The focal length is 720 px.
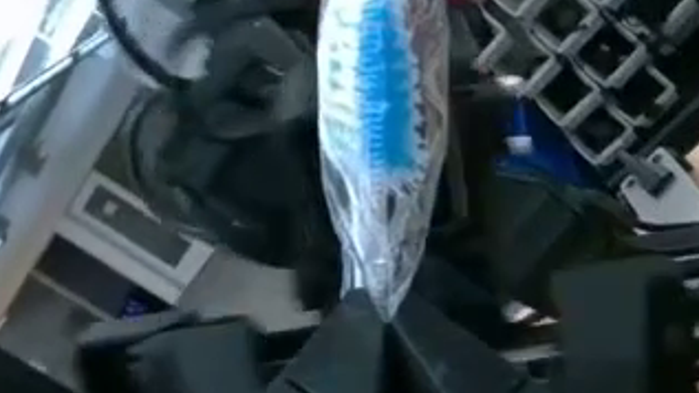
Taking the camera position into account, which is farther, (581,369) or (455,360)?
(581,369)

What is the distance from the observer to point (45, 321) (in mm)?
4632

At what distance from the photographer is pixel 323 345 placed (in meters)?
0.083

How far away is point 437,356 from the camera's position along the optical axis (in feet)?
0.264

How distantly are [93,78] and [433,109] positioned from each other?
492.3 cm

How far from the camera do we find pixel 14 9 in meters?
4.414

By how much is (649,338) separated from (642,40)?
6.581ft

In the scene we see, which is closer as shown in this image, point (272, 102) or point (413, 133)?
point (413, 133)

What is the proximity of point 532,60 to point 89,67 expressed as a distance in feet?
11.437

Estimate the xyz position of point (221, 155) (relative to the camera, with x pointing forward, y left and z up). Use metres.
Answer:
(0.254, 0.046, 0.015)

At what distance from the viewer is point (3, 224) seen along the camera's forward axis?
470.1 centimetres

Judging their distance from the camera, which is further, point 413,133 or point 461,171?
point 461,171

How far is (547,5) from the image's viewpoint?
1.953 metres

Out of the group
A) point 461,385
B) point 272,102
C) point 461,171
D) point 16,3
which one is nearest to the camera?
point 461,385

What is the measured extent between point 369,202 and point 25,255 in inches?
202.39

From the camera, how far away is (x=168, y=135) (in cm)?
25.8

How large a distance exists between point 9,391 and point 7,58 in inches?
182.12

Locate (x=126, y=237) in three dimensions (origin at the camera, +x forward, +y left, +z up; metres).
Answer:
(4.688, 1.491, -0.273)

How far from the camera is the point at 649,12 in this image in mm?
1974

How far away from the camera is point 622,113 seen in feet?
6.775

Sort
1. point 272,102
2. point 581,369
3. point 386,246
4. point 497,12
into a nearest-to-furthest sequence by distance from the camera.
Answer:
point 386,246 → point 581,369 → point 272,102 → point 497,12

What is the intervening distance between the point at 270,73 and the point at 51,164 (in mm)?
4850

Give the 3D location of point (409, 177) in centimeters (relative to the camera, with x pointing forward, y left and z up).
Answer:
(10.7, -0.9, 0.3)
